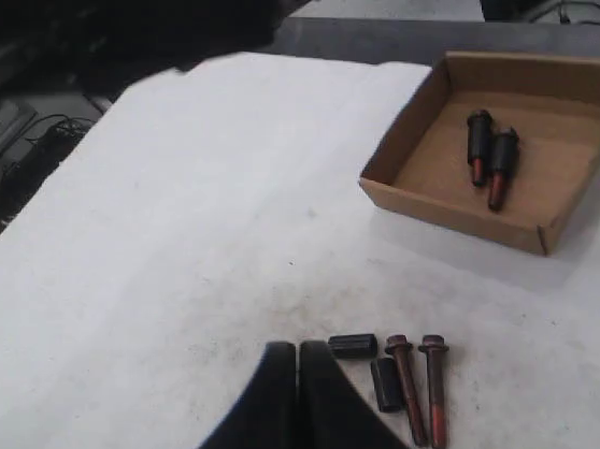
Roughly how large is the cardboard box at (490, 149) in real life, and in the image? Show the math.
Real size ≈ 15.7 cm
Opposite edges: (449, 227), (541, 56)
Size in pixels = √((541 - 449)² + (227 - 56)²) = 194 px
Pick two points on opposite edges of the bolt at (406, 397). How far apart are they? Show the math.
Real size ≈ 6.9 cm
Opposite edges: (396, 335), (413, 440)
Size in pixels = √((413 - 396)² + (440 - 335)²) = 106 px
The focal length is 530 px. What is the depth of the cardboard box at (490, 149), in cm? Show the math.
Depth = focal length × real size / size in pixels = 530 × 15.7 / 194 = 42.9 cm
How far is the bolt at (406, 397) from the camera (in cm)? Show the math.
Depth = focal length × real size / size in pixels = 530 × 6.9 / 106 = 34.5 cm
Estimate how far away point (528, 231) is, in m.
0.356
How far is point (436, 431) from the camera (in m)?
0.341
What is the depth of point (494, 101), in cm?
47.2
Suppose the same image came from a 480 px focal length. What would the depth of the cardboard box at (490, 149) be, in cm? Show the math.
Depth = focal length × real size / size in pixels = 480 × 15.7 / 194 = 38.8 cm
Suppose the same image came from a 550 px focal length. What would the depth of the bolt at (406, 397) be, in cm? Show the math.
Depth = focal length × real size / size in pixels = 550 × 6.9 / 106 = 35.8 cm
